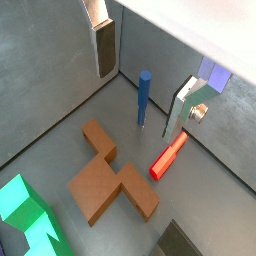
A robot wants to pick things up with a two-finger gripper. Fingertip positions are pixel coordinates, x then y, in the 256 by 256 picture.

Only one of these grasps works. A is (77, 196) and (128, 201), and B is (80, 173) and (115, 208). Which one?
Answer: B

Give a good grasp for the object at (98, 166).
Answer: [[77, 218], [115, 172]]

